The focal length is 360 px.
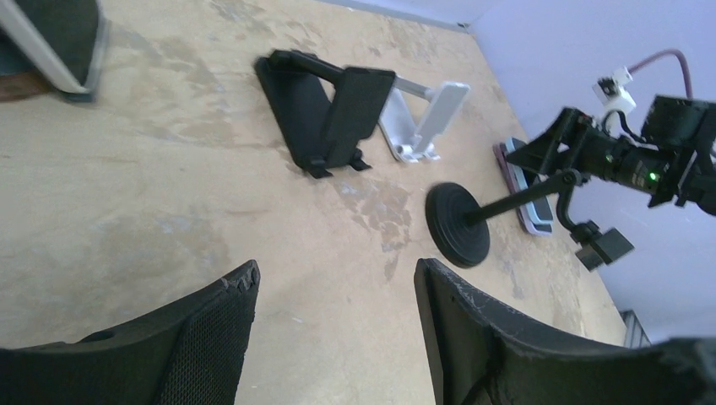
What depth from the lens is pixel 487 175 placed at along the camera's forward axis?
580mm

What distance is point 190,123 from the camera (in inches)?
10.90

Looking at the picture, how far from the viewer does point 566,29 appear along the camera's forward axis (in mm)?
727

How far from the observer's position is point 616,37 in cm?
67.9

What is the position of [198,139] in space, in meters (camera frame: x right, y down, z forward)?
(-0.126, -0.051, 0.276)

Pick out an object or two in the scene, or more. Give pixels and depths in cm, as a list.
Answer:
- black stand (329, 114): 29.0 cm

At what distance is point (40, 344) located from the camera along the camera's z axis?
0.182m

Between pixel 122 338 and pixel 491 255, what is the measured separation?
48.2cm

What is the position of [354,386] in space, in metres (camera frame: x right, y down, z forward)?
(-0.007, 0.142, 0.284)

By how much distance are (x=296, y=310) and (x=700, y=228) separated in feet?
2.598

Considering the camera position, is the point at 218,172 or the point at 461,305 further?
the point at 218,172

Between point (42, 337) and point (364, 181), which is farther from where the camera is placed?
point (364, 181)

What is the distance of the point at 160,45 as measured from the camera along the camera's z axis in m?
0.284

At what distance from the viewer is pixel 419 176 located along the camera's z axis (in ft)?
1.485

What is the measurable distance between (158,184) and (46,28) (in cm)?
10.0

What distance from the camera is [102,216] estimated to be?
0.708 feet

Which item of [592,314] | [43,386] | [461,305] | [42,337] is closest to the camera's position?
[43,386]

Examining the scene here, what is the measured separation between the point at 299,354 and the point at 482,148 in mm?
470
